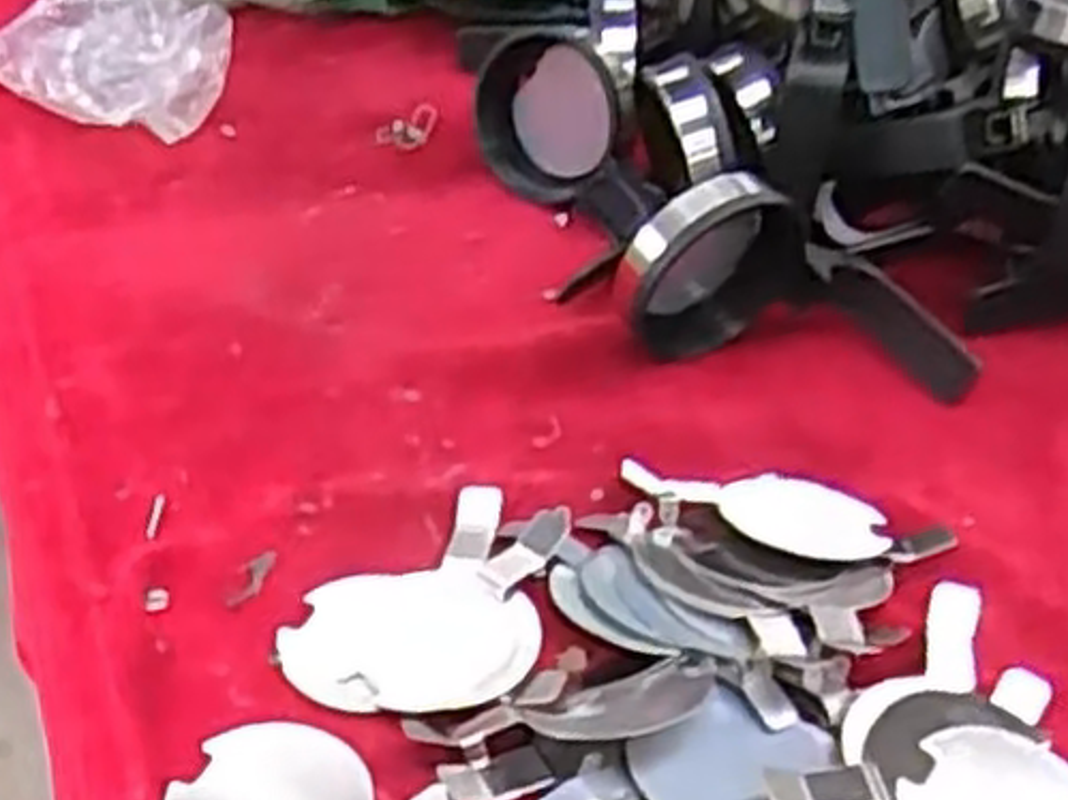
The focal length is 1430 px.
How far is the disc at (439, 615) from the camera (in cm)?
42.4
